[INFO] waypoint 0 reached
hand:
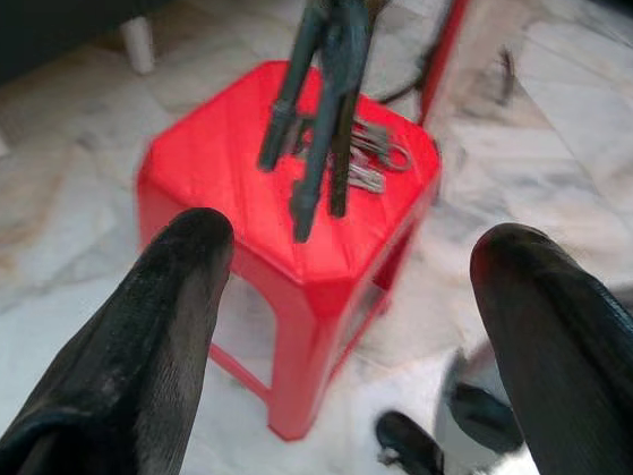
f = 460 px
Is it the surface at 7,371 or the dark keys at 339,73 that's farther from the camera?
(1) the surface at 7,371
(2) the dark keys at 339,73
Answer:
1
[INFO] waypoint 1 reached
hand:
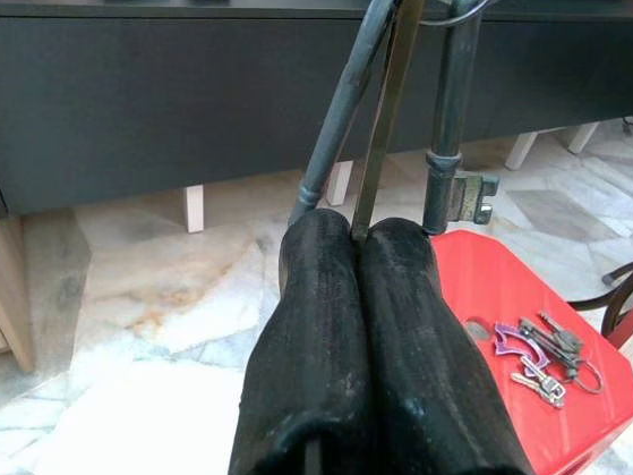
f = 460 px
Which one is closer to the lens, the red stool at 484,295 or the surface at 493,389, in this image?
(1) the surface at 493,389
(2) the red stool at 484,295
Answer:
1
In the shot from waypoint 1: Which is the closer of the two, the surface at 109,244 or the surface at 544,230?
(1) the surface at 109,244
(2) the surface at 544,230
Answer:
1
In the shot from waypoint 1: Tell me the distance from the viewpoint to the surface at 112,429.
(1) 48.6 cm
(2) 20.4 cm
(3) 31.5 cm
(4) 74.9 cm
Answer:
4
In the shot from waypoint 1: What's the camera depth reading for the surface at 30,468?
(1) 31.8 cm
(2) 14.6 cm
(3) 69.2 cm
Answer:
3
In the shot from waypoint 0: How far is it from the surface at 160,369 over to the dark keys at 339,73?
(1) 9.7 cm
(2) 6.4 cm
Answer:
1
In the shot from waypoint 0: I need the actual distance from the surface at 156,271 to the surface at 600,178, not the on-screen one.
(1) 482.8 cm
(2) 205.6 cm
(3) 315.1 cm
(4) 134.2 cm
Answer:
4
